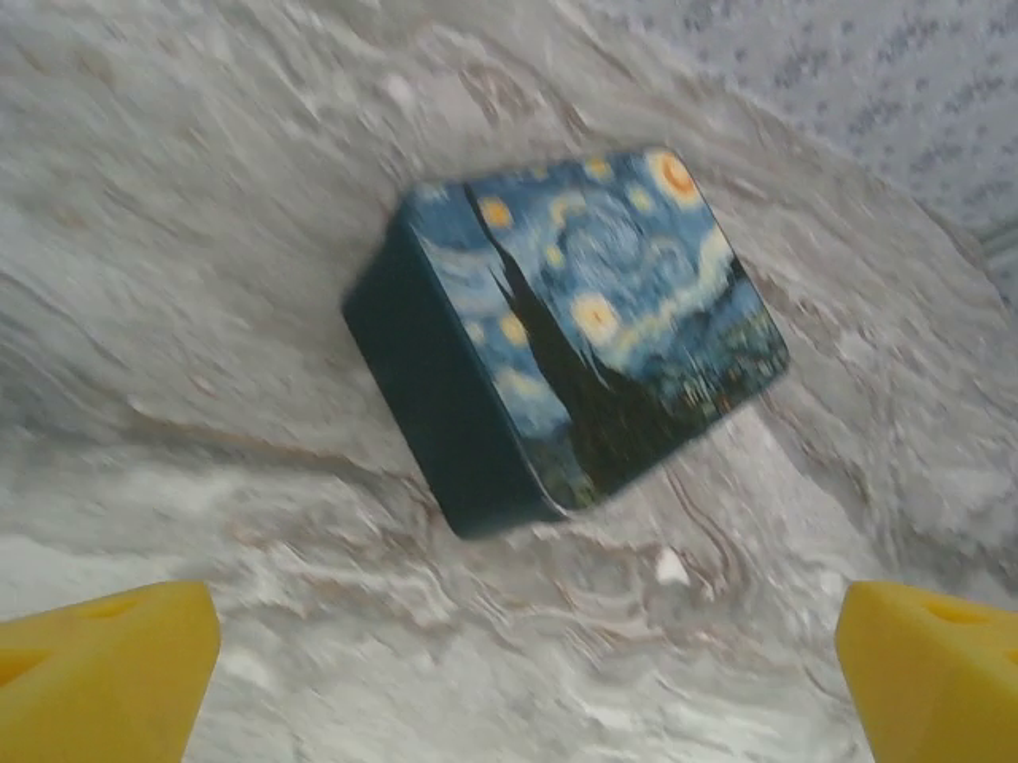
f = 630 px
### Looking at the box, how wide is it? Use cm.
12.8 centimetres

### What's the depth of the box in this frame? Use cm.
23.3 centimetres

